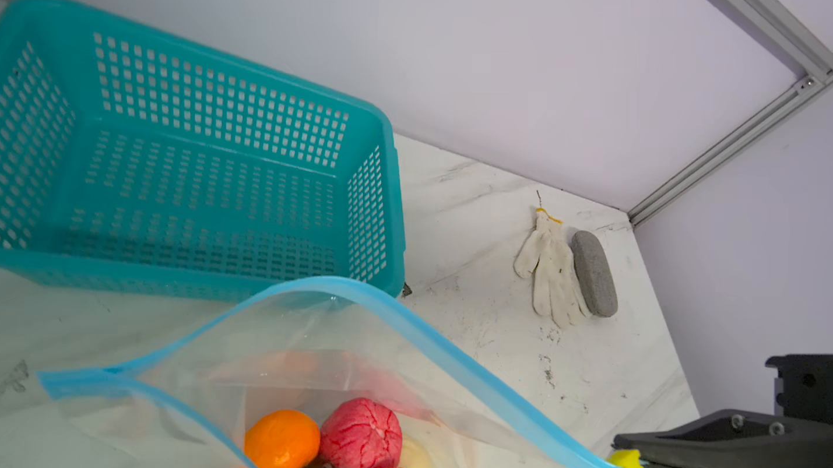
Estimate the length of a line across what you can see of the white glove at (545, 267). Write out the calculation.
Actual size ~ 16.3 cm
Edges: (532, 232), (566, 325)
Size in pixels = sqrt((566 - 532)**2 + (325 - 232)**2) = 99 px
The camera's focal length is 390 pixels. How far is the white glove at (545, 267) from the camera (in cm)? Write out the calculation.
Distance = focal length * actual size / size in pixels = 390 * 16.3 / 99 = 64.2 cm
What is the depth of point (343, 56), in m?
0.571
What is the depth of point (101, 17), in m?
0.369
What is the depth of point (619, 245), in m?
0.828
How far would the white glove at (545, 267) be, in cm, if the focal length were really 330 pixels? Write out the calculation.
Distance = focal length * actual size / size in pixels = 330 * 16.3 / 99 = 54.3 cm
